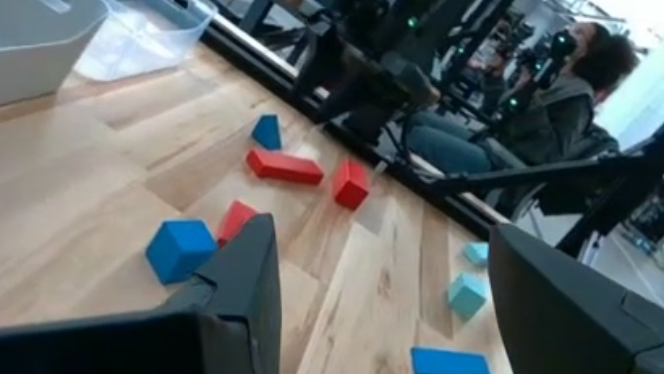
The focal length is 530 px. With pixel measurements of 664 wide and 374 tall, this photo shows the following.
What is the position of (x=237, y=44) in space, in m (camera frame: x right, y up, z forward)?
(-0.144, 0.219, 0.806)

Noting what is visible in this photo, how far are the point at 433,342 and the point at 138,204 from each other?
0.912 feet

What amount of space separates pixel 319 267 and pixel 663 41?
4220 millimetres

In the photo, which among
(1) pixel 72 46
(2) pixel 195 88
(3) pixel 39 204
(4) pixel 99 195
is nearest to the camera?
(3) pixel 39 204

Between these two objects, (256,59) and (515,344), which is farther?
(256,59)

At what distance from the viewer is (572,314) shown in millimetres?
70

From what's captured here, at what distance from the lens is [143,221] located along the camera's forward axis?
38.8 cm

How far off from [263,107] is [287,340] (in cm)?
39.6

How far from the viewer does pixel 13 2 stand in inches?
17.21

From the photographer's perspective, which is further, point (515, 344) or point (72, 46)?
point (72, 46)

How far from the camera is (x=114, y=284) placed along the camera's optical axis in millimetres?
328

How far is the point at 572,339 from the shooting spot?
70 mm

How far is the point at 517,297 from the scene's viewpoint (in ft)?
0.290

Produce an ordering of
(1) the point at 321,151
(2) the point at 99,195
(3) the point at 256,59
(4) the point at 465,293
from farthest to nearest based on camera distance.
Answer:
(3) the point at 256,59 > (1) the point at 321,151 > (4) the point at 465,293 > (2) the point at 99,195

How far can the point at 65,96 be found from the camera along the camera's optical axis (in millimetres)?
456

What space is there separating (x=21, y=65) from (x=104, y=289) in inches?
7.00

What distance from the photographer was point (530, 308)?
0.273 ft

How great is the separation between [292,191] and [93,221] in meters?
0.228

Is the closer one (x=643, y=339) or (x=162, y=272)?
(x=643, y=339)

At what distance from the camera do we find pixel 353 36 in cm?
54.8

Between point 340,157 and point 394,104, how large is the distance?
0.176 metres

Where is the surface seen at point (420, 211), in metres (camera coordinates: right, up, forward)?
(0.124, -0.034, 0.731)

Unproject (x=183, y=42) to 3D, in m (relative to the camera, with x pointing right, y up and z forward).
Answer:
(-0.170, 0.166, 0.610)
